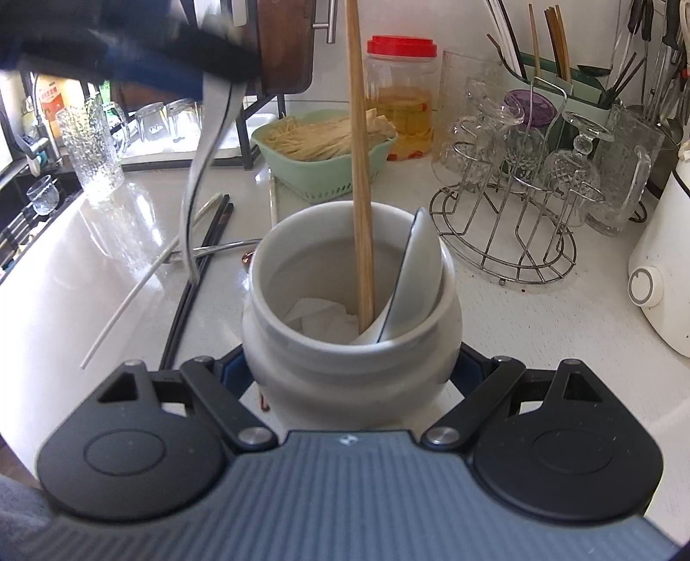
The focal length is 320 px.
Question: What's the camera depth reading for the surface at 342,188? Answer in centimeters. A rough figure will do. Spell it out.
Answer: thirty-three centimetres

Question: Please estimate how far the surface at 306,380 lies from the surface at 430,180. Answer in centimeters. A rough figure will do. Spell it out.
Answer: thirty-five centimetres

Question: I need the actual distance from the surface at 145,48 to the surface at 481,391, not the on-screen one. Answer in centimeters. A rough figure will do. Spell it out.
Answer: eighteen centimetres

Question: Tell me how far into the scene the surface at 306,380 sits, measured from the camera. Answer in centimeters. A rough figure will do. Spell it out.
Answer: eight centimetres

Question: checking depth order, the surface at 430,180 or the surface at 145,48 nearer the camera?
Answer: the surface at 145,48

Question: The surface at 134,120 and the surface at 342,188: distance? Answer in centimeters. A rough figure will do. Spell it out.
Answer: forty-three centimetres

